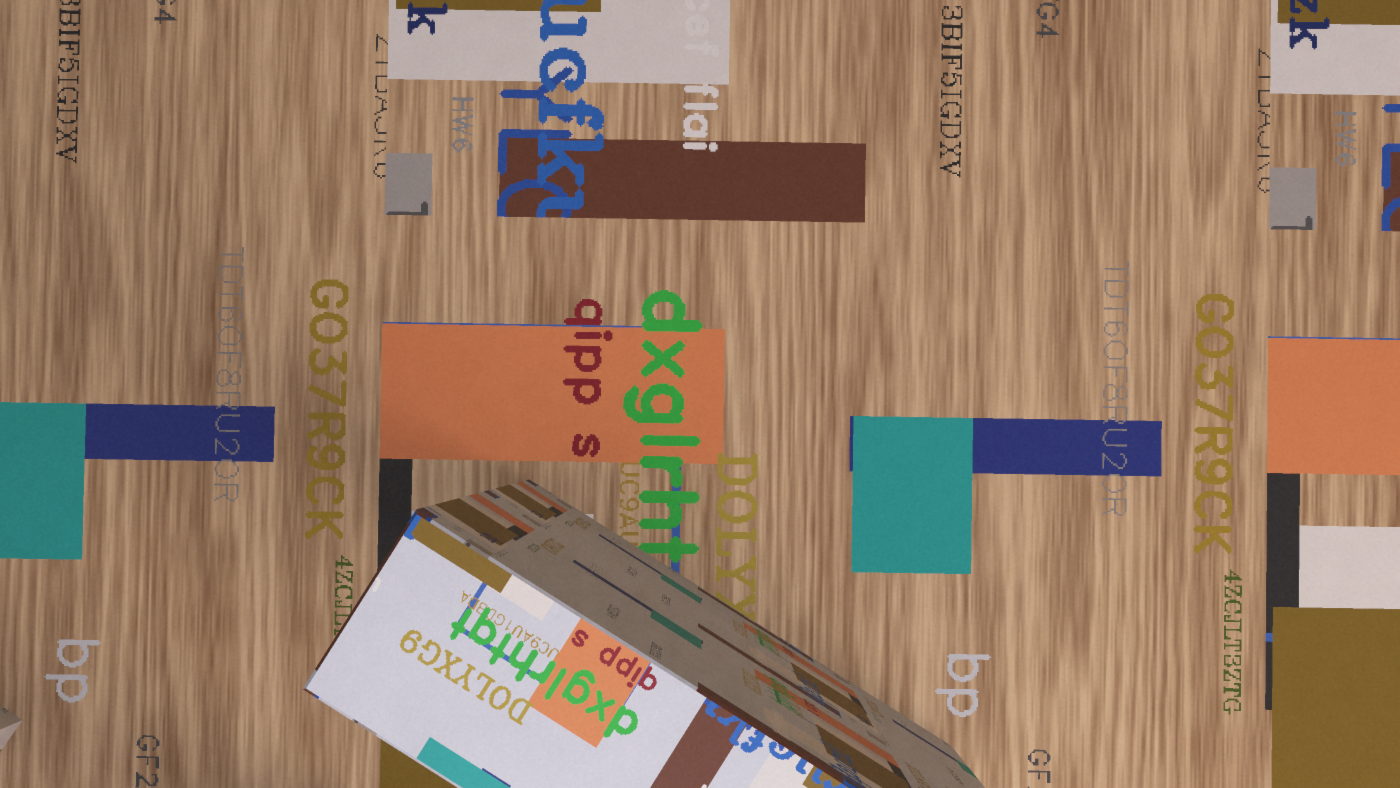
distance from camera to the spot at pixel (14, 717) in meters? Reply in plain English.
Roughly 0.668 metres.

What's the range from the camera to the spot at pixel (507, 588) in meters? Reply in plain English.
0.401 metres.

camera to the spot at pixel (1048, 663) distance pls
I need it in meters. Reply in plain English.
Maybe 0.672 metres.

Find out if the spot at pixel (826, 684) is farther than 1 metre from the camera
no

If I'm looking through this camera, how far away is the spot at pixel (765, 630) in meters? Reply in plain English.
The spot at pixel (765, 630) sits about 0.662 metres away.

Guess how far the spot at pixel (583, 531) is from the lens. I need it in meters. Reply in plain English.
Close to 0.600 metres.

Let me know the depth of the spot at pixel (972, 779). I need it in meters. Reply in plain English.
Estimated at 0.591 metres.

